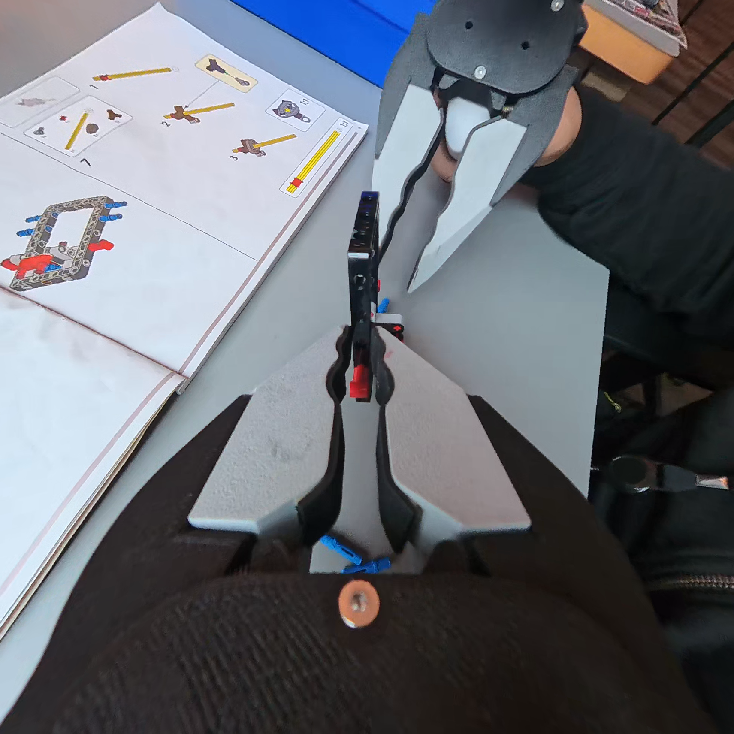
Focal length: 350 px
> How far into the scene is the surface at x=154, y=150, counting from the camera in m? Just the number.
0.226
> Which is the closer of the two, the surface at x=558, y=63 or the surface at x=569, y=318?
surface at x=558, y=63
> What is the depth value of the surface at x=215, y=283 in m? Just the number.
0.202
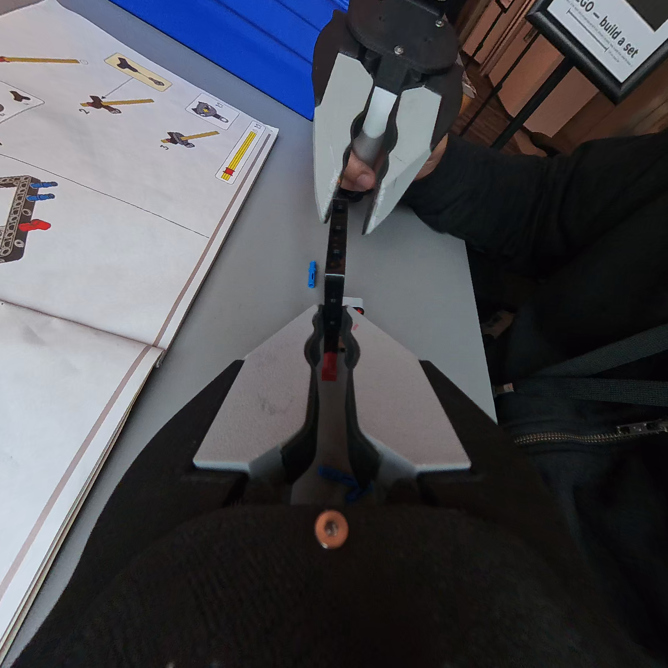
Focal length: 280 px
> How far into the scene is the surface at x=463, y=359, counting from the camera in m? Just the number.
0.250
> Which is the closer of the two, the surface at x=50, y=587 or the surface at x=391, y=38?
surface at x=50, y=587
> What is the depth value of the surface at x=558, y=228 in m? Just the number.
0.323
